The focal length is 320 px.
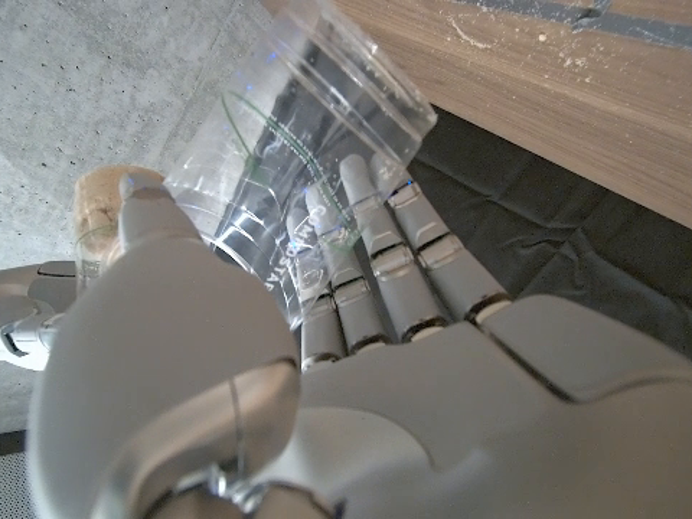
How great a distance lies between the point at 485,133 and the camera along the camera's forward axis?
1.860ft

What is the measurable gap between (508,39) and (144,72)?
0.79 metres

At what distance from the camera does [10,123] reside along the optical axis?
63.0 cm

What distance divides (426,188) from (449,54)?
8.51 inches

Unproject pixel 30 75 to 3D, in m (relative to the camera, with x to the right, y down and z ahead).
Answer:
(-0.656, -0.351, 0.613)

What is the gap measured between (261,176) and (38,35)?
851 mm

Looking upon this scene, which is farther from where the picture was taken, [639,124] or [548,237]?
[548,237]

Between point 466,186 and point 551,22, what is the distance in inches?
11.55

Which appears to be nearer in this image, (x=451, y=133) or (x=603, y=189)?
(x=603, y=189)

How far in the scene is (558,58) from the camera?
0.31 meters

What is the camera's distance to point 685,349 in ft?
1.28

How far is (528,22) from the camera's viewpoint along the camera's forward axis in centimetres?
29.4

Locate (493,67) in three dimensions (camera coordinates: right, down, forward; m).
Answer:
(0.163, -0.198, 0.384)

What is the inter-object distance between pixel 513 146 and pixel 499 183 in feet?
0.19

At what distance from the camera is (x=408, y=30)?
1.449 ft

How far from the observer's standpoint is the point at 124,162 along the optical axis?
2.656ft

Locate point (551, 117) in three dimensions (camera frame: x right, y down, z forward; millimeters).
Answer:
(232, -149, 397)

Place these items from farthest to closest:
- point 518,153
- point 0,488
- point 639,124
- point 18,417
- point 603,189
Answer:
point 18,417 → point 0,488 → point 518,153 → point 603,189 → point 639,124

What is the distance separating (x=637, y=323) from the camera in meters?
0.41

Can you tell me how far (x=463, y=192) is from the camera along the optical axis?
1.854 feet

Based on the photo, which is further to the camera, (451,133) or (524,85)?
(451,133)

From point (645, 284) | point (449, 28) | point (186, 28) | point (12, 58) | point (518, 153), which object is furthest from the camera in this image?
point (186, 28)

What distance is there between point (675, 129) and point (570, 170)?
0.633ft
